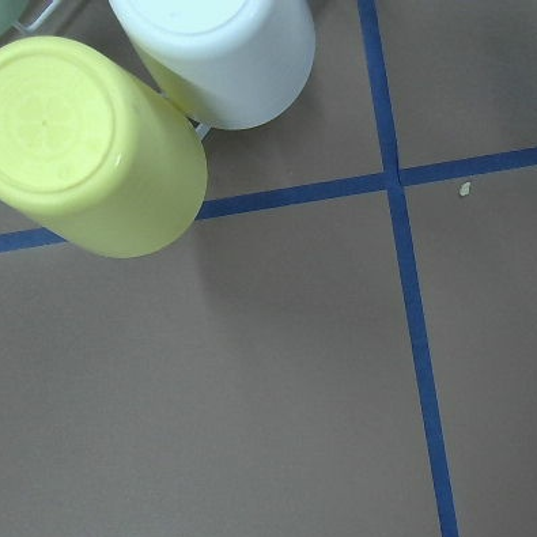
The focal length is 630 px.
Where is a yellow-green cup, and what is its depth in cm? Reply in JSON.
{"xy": [67, 136], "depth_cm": 20.1}
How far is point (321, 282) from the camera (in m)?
0.36
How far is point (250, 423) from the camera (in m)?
0.37
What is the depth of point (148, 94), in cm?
22.6
